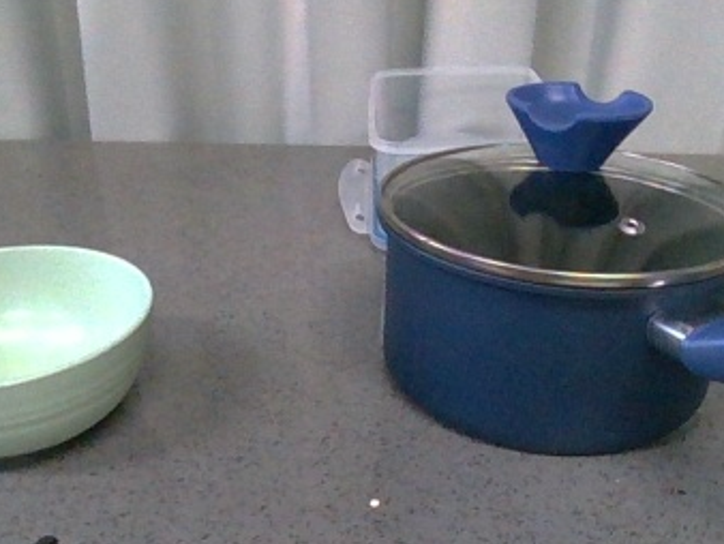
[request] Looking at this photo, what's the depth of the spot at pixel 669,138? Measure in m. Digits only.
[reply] 0.797
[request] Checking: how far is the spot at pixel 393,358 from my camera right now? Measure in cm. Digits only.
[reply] 41.8
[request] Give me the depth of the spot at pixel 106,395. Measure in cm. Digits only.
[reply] 35.9
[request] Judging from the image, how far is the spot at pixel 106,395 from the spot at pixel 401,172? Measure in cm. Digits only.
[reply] 18.3
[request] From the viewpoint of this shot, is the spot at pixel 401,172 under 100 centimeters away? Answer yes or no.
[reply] Yes
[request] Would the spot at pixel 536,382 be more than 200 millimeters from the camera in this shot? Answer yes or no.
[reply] Yes
